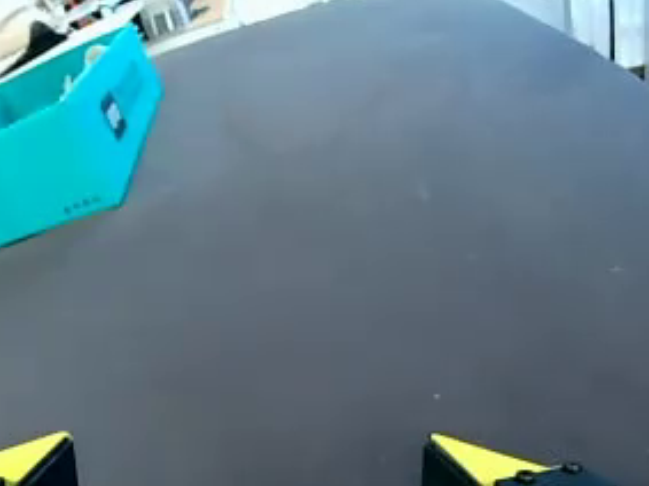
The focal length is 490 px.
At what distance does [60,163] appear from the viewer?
0.462m

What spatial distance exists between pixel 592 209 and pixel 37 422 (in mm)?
461

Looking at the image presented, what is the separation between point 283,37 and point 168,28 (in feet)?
6.252

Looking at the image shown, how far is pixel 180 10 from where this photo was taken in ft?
7.853

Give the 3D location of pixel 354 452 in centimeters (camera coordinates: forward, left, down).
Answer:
(24.9, -1.9, 11.4)

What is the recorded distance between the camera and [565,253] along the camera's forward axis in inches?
12.67

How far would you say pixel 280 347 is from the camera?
12.41 inches

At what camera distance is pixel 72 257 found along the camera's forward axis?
0.455 meters

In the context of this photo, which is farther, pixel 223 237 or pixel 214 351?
pixel 223 237

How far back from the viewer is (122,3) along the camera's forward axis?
290.1 cm

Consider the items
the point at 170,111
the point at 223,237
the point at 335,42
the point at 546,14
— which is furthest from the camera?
the point at 546,14

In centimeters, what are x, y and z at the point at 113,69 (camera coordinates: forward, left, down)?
(57.5, 27.5, -23.6)

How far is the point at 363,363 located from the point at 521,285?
4.74 inches

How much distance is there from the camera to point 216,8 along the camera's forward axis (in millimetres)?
2685

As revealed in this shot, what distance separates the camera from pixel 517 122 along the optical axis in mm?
462

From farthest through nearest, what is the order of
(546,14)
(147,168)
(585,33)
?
1. (546,14)
2. (585,33)
3. (147,168)

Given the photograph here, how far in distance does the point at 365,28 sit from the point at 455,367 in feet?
2.205

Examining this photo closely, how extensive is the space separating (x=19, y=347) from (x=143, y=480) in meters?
0.207

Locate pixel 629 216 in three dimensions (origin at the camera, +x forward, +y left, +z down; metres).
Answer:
(0.332, -0.245, -0.023)

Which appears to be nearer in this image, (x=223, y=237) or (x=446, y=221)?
(x=446, y=221)

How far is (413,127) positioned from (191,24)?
2401 millimetres

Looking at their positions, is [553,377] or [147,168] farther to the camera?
[147,168]

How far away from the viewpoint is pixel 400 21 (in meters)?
0.781
